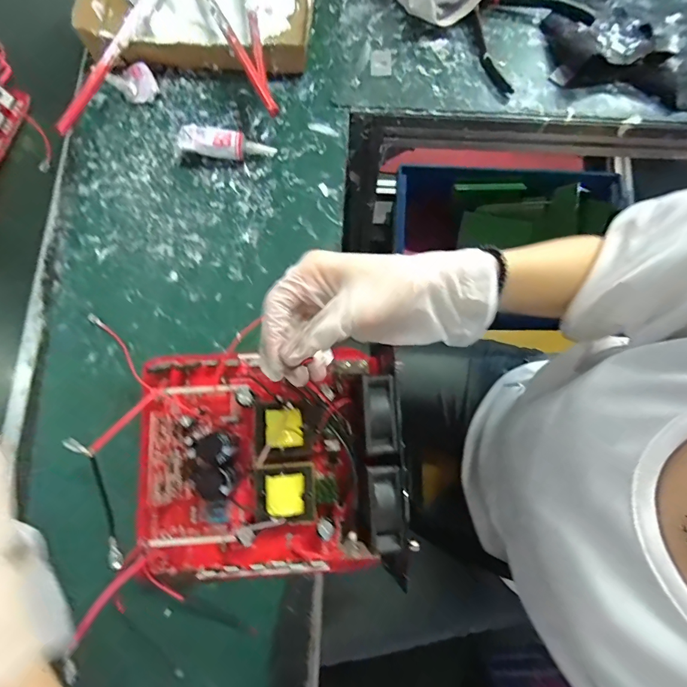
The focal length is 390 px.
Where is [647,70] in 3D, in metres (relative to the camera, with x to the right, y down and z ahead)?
(0.299, -0.269, 0.381)

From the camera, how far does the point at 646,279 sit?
22.4 cm

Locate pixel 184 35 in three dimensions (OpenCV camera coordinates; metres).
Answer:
(-0.167, -0.323, 0.407)

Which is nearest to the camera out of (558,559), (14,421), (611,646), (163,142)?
(611,646)

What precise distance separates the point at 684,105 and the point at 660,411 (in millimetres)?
376

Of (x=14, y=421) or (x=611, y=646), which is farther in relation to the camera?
(x=14, y=421)

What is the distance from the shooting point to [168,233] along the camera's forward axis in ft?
1.22

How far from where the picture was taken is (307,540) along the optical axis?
32.4cm

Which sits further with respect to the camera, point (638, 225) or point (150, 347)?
point (150, 347)

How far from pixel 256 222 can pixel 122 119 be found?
17.3cm

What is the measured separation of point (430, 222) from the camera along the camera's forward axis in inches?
37.31

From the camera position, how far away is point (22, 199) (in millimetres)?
412

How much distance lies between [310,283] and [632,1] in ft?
1.58

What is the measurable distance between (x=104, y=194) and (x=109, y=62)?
112 mm

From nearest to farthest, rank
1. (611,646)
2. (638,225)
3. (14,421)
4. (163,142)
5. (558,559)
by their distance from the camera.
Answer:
(611,646) → (558,559) → (638,225) → (14,421) → (163,142)

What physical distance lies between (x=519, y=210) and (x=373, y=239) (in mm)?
378

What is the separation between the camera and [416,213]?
943mm

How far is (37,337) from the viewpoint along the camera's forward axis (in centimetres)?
35.2

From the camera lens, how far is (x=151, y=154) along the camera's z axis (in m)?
0.39

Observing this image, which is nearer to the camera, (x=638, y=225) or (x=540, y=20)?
(x=638, y=225)

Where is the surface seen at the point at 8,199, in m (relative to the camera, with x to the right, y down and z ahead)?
(-0.348, -0.149, 0.402)

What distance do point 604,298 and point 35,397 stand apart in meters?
0.46

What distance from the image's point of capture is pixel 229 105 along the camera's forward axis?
1.306 feet
